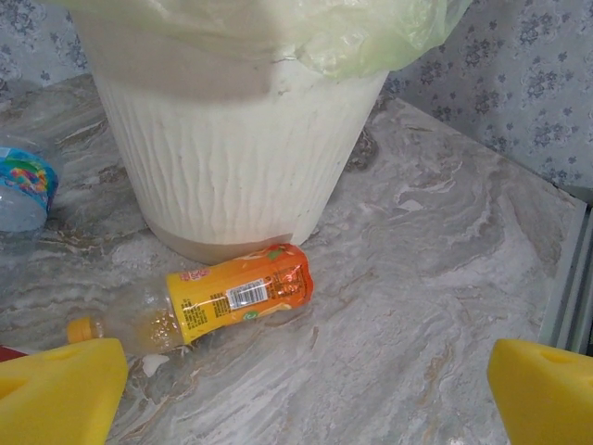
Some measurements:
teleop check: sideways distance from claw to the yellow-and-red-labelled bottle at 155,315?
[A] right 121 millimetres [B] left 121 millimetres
[B] left 121 millimetres
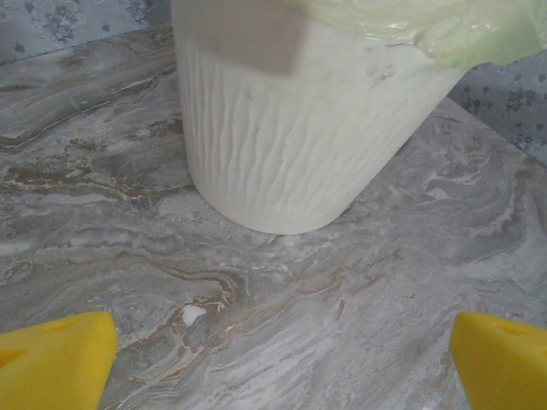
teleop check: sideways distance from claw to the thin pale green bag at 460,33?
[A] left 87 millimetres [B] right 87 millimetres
[B] right 87 millimetres
